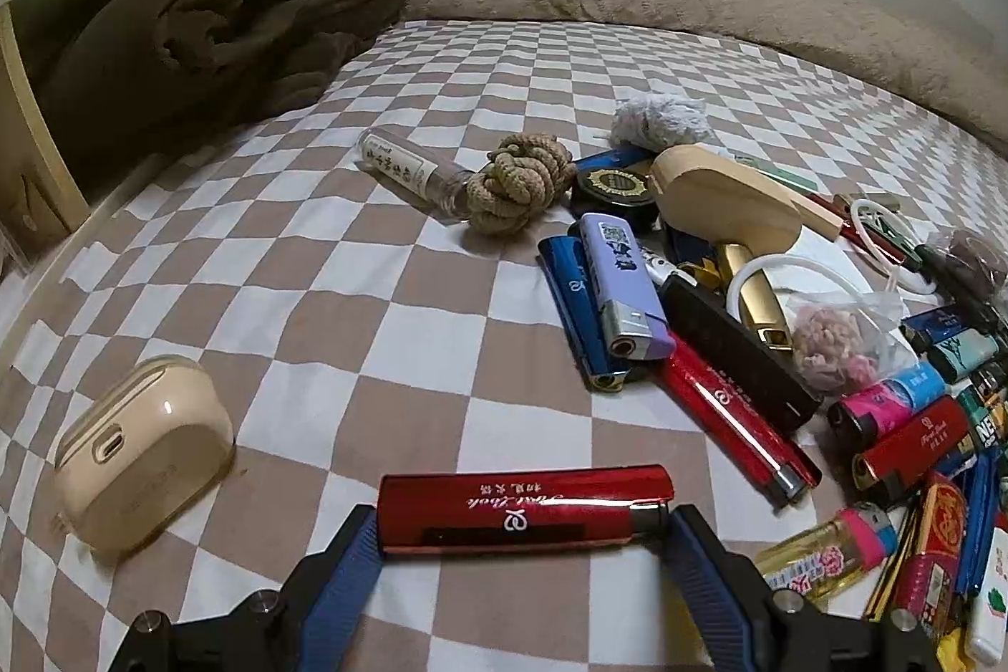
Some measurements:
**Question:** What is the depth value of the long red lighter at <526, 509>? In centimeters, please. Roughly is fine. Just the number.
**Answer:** 11

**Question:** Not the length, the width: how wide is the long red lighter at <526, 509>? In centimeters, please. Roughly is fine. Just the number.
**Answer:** 2

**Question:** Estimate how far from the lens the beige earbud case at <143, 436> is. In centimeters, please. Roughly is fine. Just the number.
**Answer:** 9

